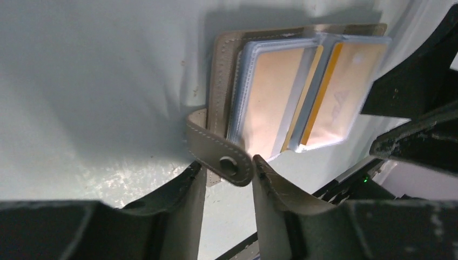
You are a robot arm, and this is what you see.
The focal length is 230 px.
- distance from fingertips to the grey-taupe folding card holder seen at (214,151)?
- 3.1 centimetres.
